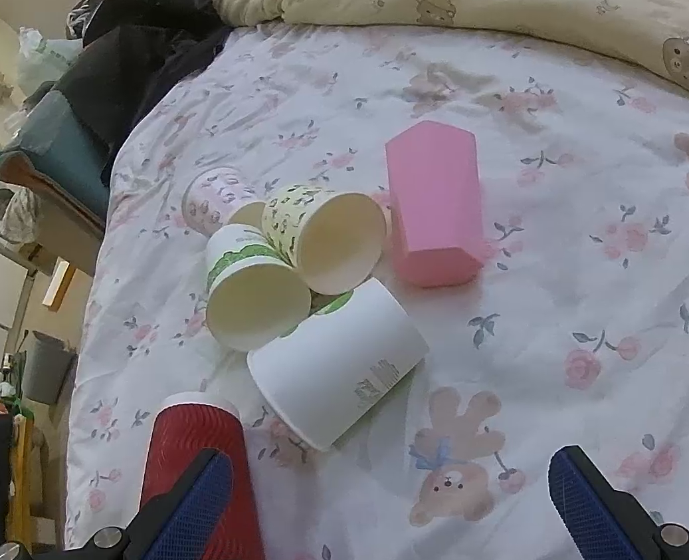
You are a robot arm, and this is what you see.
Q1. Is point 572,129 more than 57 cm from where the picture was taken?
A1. No.

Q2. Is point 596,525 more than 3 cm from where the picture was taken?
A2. Yes.

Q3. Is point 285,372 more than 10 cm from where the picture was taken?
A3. Yes.

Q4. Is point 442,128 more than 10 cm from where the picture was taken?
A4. Yes.

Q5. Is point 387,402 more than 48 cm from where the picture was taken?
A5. No.

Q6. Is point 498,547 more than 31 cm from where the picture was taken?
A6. No.

